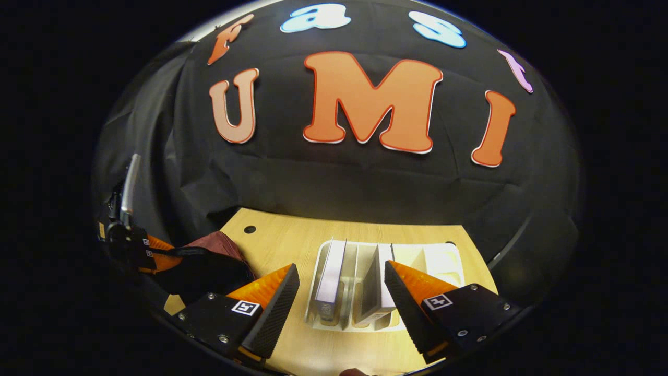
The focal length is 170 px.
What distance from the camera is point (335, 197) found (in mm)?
596

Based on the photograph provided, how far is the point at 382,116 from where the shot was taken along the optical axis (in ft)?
1.21

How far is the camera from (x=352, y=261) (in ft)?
1.28

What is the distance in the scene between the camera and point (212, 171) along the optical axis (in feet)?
2.11

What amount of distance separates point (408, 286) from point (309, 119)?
0.46 m

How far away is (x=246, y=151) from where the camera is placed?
0.53 m

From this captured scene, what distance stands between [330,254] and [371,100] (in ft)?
1.32

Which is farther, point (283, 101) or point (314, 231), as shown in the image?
point (314, 231)

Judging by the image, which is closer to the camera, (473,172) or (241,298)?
(241,298)

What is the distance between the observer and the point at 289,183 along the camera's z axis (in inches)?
22.79

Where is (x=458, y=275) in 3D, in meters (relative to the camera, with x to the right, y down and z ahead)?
(0.280, 0.213, 0.256)

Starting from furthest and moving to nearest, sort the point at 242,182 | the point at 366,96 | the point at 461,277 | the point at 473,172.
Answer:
the point at 242,182
the point at 473,172
the point at 366,96
the point at 461,277

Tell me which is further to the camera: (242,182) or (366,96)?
(242,182)

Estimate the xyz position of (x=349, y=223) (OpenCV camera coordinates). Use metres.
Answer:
(0.061, 0.144, 0.692)

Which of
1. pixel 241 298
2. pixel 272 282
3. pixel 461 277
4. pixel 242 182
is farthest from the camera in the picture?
pixel 242 182

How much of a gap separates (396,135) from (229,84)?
0.57 m

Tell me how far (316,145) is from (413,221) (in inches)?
20.27

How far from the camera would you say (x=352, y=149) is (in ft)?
1.48

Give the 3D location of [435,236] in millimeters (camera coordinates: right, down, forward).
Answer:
(434, 212, 609)

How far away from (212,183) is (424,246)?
893 mm

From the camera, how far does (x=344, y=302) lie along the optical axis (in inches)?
14.12

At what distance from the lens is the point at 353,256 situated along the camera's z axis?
38.0 centimetres

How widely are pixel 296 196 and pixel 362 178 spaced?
0.26 metres
